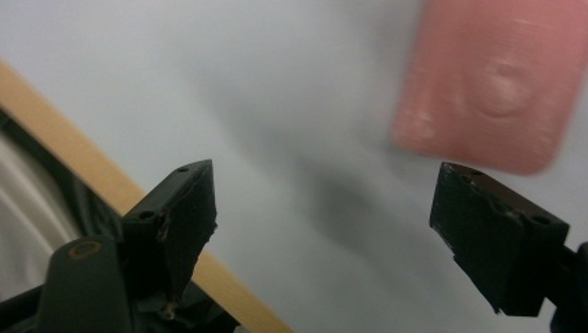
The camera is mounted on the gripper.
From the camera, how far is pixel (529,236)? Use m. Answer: 0.064
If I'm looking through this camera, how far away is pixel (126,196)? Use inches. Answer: 6.1
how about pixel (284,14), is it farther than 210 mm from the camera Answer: no
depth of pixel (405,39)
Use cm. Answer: 12.7
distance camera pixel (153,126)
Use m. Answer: 0.147
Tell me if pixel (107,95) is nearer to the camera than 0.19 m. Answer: yes
